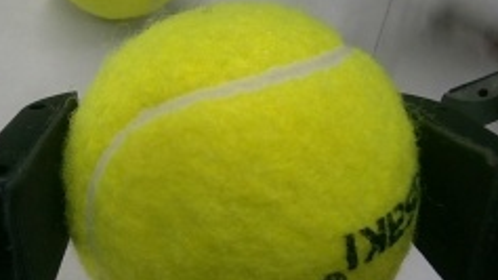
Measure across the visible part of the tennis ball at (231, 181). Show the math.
True size ≈ 6.2 cm
Opposite edges: (66, 181), (417, 181)
Size in pixels = 417 - 66 = 351 px
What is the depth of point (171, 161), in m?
0.069
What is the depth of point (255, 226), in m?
0.068
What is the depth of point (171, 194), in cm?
7.0
